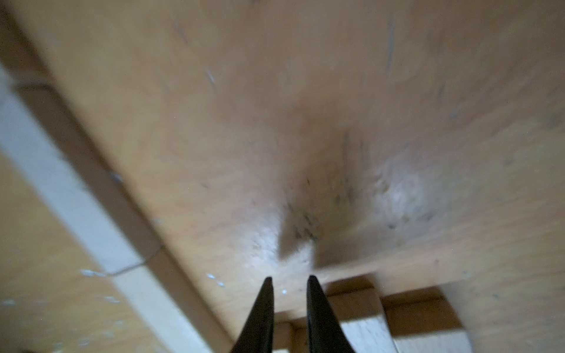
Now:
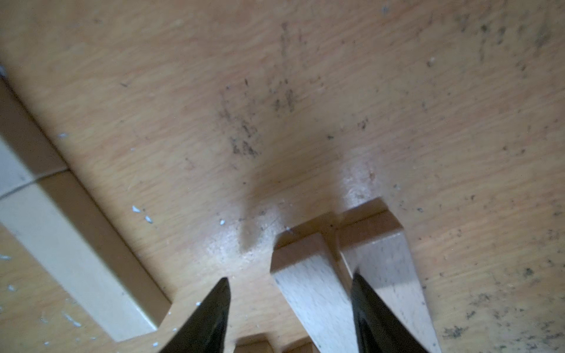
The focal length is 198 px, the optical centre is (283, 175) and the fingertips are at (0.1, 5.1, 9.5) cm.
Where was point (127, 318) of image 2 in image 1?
out of view
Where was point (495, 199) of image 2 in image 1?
out of view
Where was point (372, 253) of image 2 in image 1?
[430, 345]
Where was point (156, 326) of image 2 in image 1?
out of view
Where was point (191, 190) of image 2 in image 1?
[257, 264]
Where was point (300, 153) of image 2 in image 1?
[359, 239]
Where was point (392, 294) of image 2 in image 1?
out of view
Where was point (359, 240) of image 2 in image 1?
[414, 331]
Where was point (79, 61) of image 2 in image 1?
[172, 169]
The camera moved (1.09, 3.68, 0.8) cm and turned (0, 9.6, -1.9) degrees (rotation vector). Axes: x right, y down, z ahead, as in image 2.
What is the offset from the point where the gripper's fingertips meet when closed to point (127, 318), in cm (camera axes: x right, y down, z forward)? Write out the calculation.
Match in image 1: out of view, so can't triangulate
Estimated depth ≈ 10.3 cm
Right of the camera ≈ -8.2 cm
Down from the camera ≈ 7.0 cm
Offset = (right, down, depth) - fingertips = (-8.2, 7.0, 10.3) - (0.1, 5.1, 9.5) = (-8.3, 1.9, 0.8) cm
Between the fingers? no
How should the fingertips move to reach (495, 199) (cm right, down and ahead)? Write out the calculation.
Match in image 1: out of view, so can't triangulate
Estimated depth ≈ 9.0 cm
Right of the camera = (x - centre x) × depth / focal length = (495 - 283) × 9.0 / 198 = 9.6 cm
Down from the camera = (y - centre y) × depth / focal length = (199 - 175) × 9.0 / 198 = 1.1 cm
Offset = (right, down, depth) - fingertips = (9.6, 1.1, 9.0) - (0.1, 5.1, 9.5) = (9.5, -4.0, -0.5) cm
Between the fingers? no
